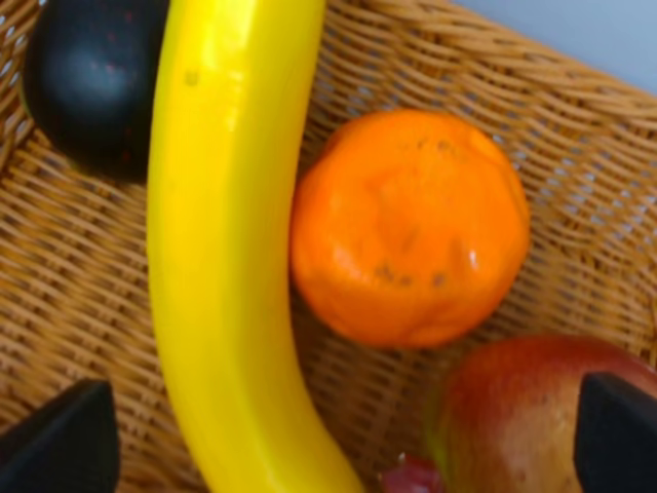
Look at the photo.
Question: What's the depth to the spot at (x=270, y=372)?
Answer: 16.5 centimetres.

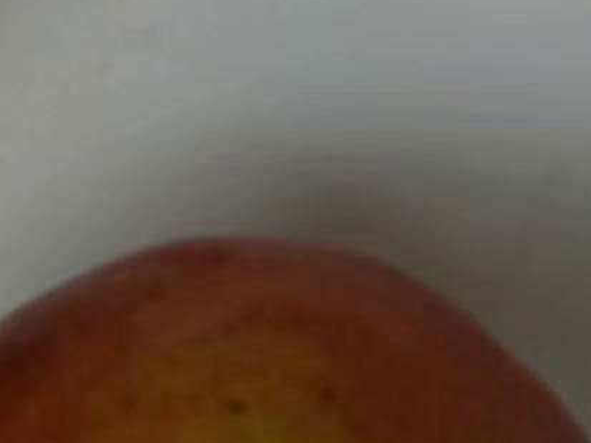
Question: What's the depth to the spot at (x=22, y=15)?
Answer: 10.8 centimetres.

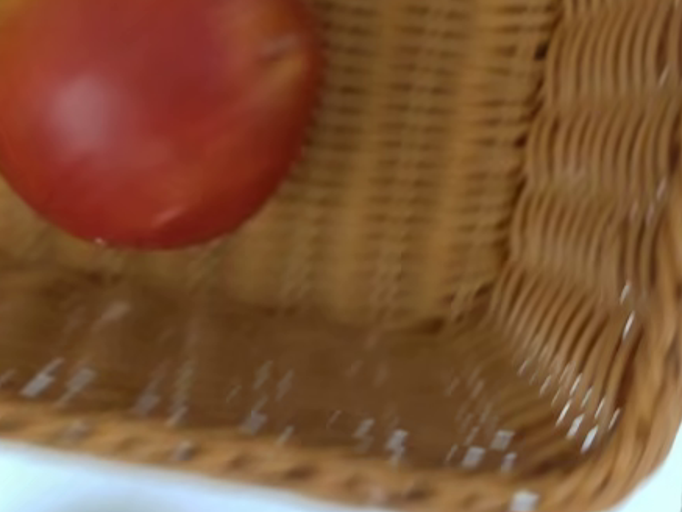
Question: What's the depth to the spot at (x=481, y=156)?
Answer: 25.9 centimetres.

